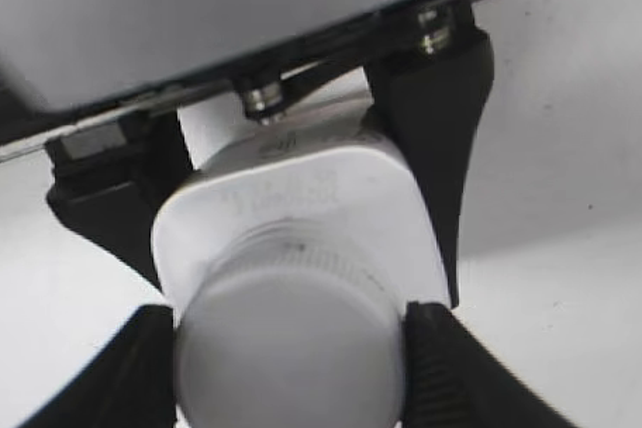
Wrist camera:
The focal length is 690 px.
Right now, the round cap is 0.009 metres from the gripper tips.
